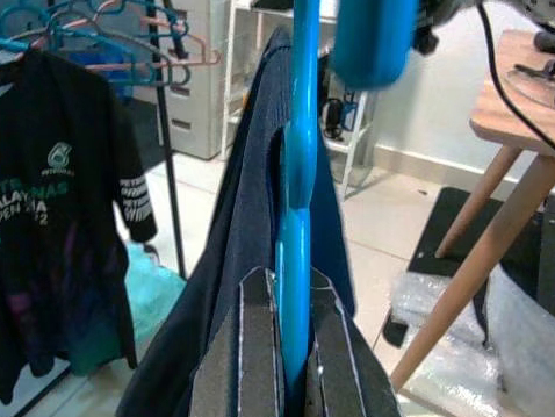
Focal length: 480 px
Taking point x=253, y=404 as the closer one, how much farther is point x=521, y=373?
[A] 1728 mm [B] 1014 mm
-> [B] 1014 mm
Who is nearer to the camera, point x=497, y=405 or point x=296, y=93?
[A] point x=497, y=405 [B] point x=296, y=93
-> [B] point x=296, y=93
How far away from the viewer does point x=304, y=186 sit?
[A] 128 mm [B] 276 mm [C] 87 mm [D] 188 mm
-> [C] 87 mm
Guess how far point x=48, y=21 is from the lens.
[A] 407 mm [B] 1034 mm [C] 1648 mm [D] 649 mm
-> [D] 649 mm
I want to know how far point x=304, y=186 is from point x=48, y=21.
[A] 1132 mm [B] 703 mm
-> [B] 703 mm
